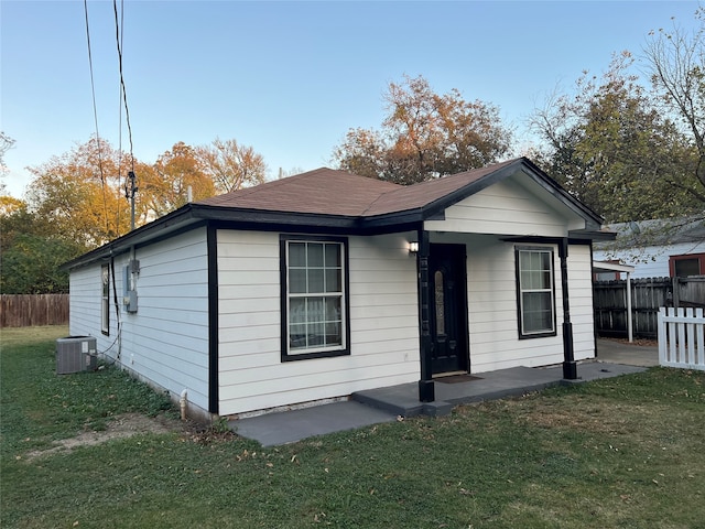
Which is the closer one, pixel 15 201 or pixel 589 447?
pixel 589 447

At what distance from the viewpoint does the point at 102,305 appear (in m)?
11.4

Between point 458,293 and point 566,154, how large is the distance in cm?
1644

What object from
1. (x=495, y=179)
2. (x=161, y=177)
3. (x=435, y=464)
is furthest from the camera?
(x=161, y=177)

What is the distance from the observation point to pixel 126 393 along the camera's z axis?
7.45 metres

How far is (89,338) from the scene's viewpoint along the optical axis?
32.2 ft

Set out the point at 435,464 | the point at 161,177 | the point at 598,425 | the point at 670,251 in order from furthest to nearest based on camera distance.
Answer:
the point at 161,177 > the point at 670,251 > the point at 598,425 > the point at 435,464

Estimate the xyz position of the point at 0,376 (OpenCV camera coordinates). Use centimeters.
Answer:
(-686, 218, 931)

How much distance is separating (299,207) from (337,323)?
164cm

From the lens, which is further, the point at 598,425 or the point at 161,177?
the point at 161,177

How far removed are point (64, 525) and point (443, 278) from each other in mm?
5815

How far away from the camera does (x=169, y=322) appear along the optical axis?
694cm

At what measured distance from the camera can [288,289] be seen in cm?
607

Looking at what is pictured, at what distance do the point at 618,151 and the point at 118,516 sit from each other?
42.4 ft

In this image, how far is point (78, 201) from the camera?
2803cm

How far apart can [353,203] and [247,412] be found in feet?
10.7

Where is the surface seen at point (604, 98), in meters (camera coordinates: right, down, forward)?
(8.81, -5.80, 16.70)

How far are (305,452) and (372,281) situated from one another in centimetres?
287

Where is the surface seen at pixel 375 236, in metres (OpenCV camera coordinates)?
(0.32, -0.40, 6.77)

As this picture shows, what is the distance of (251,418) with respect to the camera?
565cm

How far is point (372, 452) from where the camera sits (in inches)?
174

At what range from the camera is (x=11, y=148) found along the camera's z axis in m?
23.3

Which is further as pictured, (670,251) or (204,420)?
(670,251)
